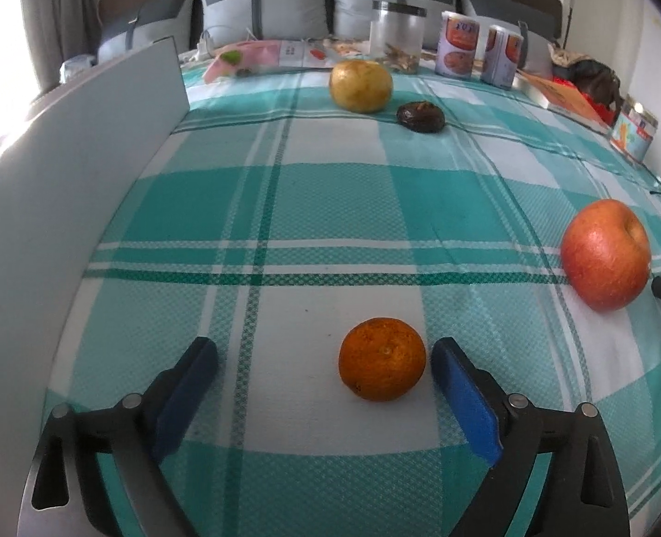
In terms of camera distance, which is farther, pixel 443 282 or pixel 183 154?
pixel 183 154

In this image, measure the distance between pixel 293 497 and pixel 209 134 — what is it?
272 mm

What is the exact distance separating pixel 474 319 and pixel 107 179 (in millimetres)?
246

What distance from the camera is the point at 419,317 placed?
0.12 m

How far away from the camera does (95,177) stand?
13.9 centimetres

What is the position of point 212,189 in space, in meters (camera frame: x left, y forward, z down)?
(0.079, 0.176, -0.053)

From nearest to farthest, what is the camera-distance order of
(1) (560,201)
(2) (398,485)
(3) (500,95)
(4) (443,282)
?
(2) (398,485)
(4) (443,282)
(1) (560,201)
(3) (500,95)

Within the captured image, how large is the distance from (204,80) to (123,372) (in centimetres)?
39.2

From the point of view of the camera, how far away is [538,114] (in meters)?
0.31

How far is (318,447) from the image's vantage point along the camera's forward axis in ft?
0.30

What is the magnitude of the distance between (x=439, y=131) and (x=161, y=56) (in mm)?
279

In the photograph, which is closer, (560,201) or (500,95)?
(560,201)

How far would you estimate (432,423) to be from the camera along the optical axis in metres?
0.10

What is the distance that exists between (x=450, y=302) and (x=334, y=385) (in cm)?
6.6

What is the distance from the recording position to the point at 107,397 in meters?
0.09

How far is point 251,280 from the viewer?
135 mm

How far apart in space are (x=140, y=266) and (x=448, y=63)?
19.04 inches

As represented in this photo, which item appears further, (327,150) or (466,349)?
(327,150)

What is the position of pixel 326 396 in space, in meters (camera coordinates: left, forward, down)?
(0.001, 0.103, 0.050)

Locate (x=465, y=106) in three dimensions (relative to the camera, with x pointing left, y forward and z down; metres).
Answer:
(-0.166, 0.280, -0.195)

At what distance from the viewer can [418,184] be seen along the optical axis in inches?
7.04

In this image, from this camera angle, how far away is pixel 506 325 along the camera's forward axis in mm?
119

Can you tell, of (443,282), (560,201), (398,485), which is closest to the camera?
(398,485)
